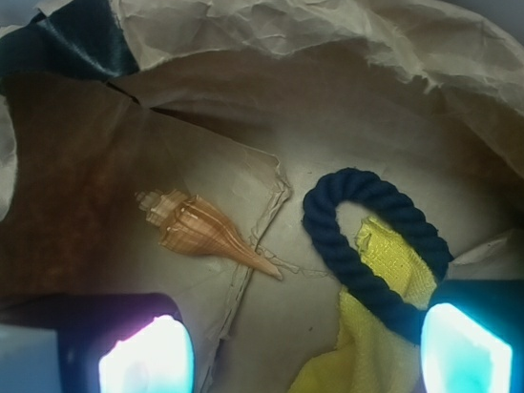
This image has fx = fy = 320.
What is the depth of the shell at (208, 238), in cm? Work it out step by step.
Real span: about 2.6 cm
Edge pixels: (204, 255), (217, 209)
Span in pixels = sqrt((217 - 204)^2 + (255 - 209)^2) = 48 px
Distance from the camera = focal length * real span / span in pixels = 320 * 2.6 / 48 = 17.3 cm
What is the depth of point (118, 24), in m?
0.087
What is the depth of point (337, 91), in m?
0.160
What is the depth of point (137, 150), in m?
0.186
